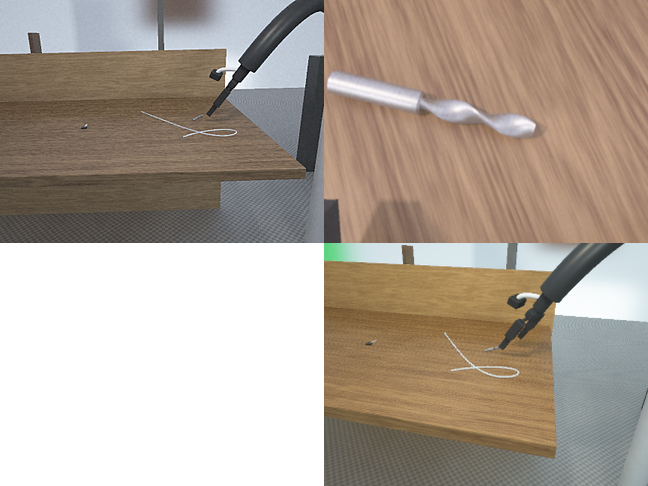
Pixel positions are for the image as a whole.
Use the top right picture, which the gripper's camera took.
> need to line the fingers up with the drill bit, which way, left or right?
left
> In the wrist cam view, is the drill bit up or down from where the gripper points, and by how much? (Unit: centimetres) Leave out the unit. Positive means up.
+2.8
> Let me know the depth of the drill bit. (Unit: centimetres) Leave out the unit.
15.3
